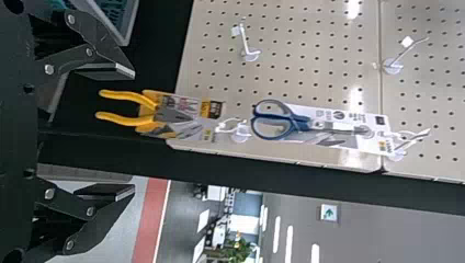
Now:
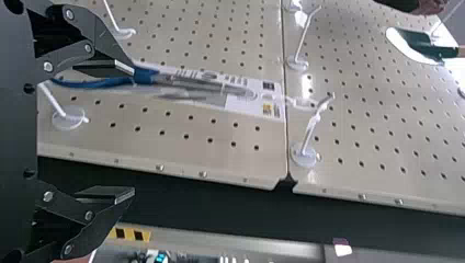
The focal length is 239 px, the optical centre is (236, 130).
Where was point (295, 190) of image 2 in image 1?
[383, 173]
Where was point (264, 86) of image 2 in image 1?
[377, 120]
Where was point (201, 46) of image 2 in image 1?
[311, 59]
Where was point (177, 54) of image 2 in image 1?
[294, 70]
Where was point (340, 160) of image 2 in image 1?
[421, 155]
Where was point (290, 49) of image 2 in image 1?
[386, 51]
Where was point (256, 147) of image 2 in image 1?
hidden
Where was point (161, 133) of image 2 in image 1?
hidden
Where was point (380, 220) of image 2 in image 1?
[444, 193]
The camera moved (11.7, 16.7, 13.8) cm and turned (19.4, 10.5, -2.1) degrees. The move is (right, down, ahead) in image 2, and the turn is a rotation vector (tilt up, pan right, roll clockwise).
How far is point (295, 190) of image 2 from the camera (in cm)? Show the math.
In image 1: (383, 173)
Lens distortion: small
Without the rotation = (383, 173) rotated by (-19.4, -10.5, 2.1) degrees = (339, 262)
Shift in y = 262 - 190 = 72 px
Pixels from centre = 262 - 130 = 132 px
Depth = (focal length * move down - pixels from centre * move ahead) / shift = (239 * 16.7 - 132 * 13.8) / 72 = (3991.3 - 1821.6) / 72 = 2169.7 / 72 = 30.1 cm
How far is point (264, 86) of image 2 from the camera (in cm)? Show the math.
In image 1: (377, 120)
Lens distortion: small
Without the rotation = (377, 120) rotated by (-19.4, -10.5, 2.1) degrees = (327, 205)
Shift in y = 205 - 86 = 119 px
Pixels from centre = 205 - 130 = 75 px
Depth = (focal length * move down - pixels from centre * move ahead) / shift = (239 * 16.7 - 75 * 13.8) / 119 = (3991.3 - 1035) / 119 = 2956.3 / 119 = 24.8 cm
